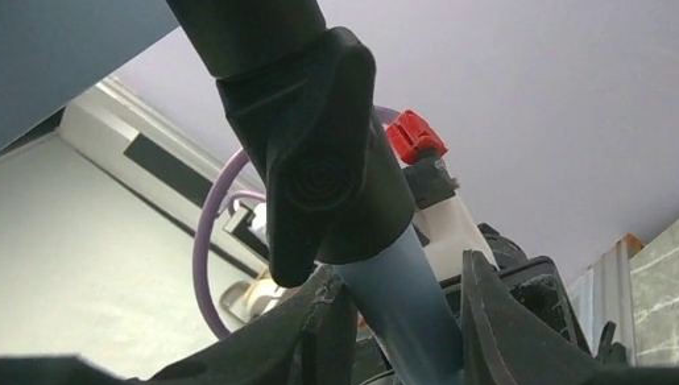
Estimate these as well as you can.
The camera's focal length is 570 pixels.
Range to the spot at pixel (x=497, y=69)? Looks like 68.7 centimetres.
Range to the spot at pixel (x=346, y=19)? Looks like 73.4 centimetres.
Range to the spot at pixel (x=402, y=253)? Looks like 11.9 centimetres.
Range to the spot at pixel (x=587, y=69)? Looks like 64.5 centimetres.
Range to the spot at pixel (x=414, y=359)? Looks like 12.9 centimetres.
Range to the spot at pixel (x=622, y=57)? Looks like 62.3 centimetres.
